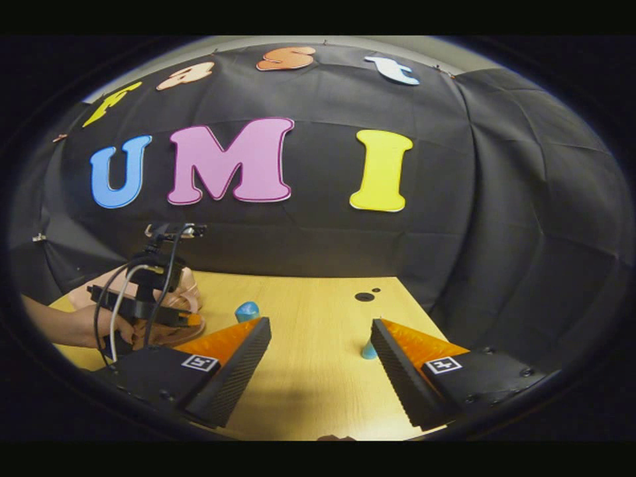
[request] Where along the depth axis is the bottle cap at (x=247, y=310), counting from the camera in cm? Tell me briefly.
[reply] Close to 26.6 centimetres.
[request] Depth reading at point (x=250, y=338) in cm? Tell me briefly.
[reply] It's 10.1 centimetres away.
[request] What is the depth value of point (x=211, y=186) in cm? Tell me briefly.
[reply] Maybe 46.0 centimetres.
